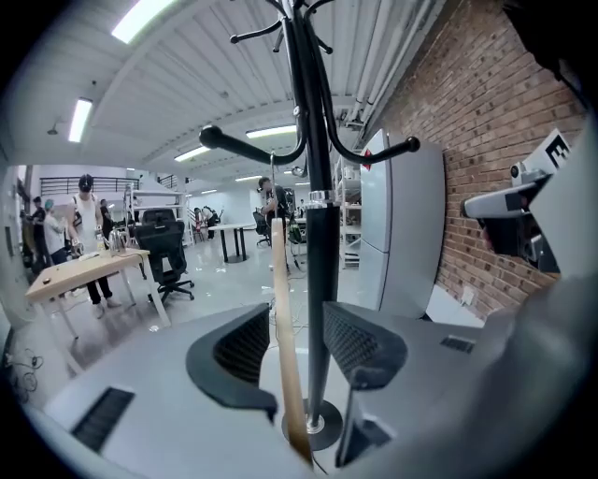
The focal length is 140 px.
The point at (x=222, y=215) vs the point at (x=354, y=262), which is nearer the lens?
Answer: point at (x=354, y=262)
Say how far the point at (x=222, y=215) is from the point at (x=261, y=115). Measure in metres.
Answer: 3.41
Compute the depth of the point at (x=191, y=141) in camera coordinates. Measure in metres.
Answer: 2.21
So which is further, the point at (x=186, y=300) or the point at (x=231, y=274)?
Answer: point at (x=231, y=274)
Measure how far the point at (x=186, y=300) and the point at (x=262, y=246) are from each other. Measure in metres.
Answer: 2.59
